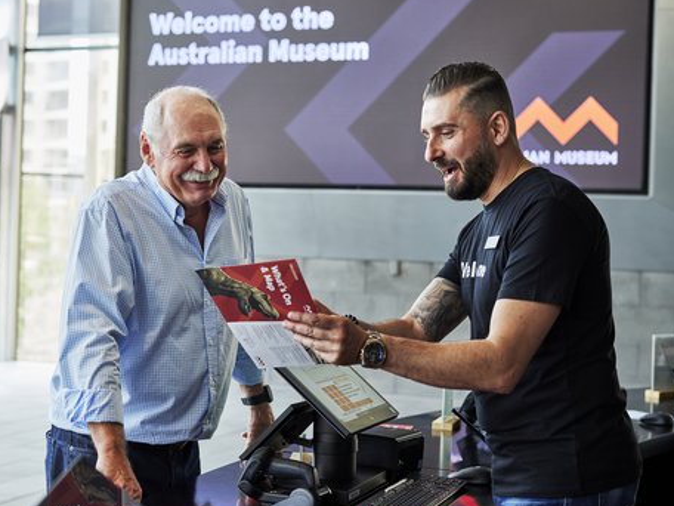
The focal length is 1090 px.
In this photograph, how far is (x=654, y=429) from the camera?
150 inches

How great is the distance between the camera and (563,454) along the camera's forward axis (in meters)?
2.19

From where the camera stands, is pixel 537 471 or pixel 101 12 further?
pixel 101 12

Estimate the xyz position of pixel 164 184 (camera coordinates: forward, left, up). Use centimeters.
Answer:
(267, 42, 17)

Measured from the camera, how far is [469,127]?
2325 millimetres

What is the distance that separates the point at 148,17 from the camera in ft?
30.0

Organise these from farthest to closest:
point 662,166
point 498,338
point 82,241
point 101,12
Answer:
point 101,12
point 662,166
point 82,241
point 498,338

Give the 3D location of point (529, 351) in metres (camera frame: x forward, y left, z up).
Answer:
(2.16, -0.38, -0.19)

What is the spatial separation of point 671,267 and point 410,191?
199cm

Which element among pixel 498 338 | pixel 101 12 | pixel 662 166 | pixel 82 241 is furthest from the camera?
pixel 101 12

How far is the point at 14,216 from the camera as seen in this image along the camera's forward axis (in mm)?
10998

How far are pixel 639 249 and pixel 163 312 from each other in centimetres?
598

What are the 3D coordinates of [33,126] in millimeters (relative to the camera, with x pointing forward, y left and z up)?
(11060, 3097, 1289)

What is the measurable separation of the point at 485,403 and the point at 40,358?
9.43m

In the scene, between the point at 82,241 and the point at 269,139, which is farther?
the point at 269,139

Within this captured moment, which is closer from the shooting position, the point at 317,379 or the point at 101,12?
the point at 317,379

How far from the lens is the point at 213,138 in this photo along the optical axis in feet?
8.70

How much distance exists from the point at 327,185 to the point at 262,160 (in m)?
0.58

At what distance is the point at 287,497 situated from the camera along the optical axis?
245 cm

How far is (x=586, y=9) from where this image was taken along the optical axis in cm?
789

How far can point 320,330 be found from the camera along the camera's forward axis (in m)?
2.14

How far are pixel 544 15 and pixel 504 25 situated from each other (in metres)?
0.30

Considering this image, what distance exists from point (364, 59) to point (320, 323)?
6602mm
